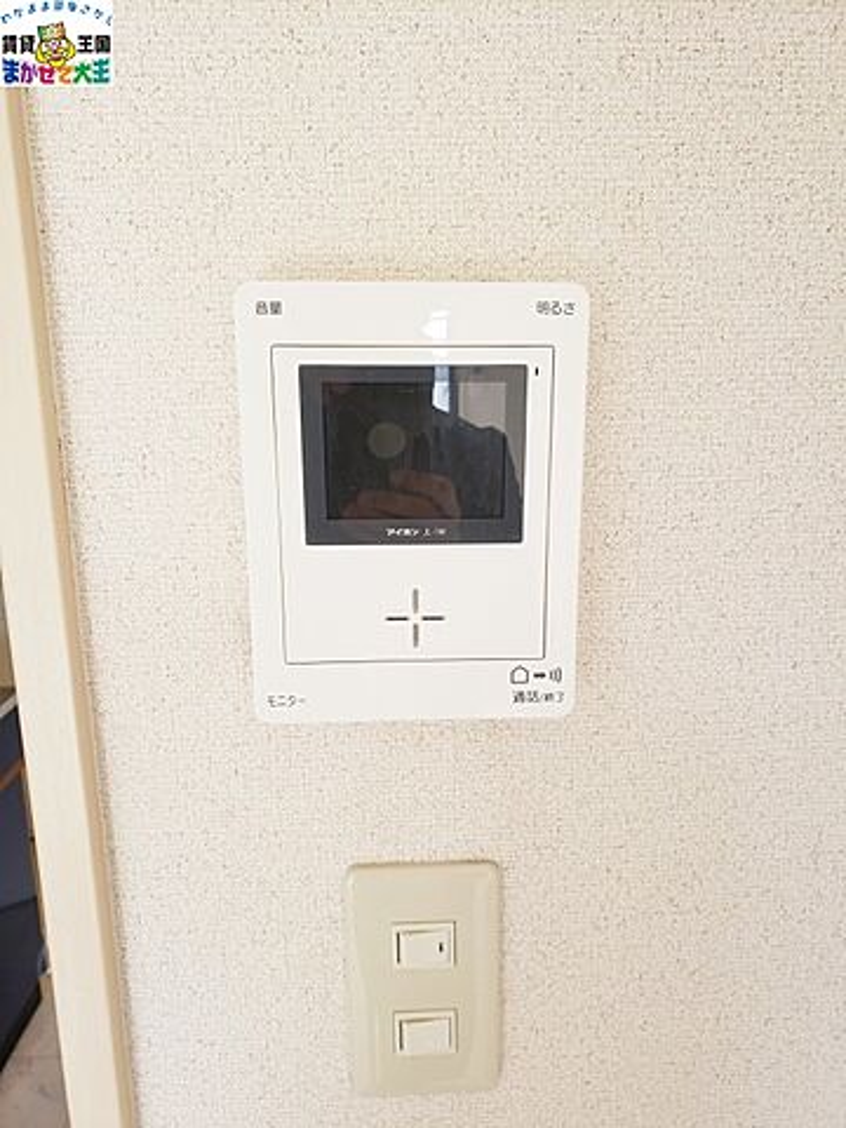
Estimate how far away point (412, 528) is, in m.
0.32
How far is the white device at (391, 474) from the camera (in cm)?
32.9
